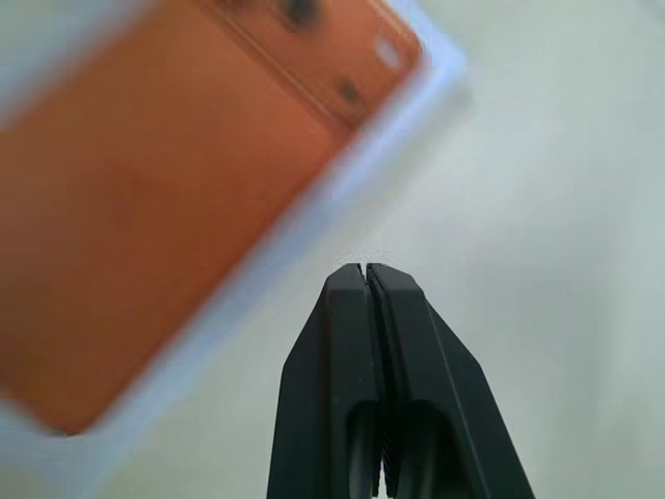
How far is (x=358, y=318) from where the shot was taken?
0.229 ft

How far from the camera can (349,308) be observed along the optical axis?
7.2cm

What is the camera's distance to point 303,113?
168 mm

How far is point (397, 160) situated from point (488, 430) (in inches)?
5.15

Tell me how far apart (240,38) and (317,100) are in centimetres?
4.0

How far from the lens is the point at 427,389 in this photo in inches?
2.35

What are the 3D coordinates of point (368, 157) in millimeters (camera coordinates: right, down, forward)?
(17, -38, 170)

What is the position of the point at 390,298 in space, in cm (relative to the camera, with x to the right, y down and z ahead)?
(1.1, 0.9, 7.4)

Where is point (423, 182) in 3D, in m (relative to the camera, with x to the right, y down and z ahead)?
(0.041, -0.028, 0.174)

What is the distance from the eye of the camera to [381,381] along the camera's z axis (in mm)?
65

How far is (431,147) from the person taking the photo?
0.176 meters

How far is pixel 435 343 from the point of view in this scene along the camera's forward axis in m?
0.066

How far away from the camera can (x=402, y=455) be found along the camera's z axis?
0.063 metres

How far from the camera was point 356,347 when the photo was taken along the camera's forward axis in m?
0.065

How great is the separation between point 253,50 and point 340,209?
75 mm
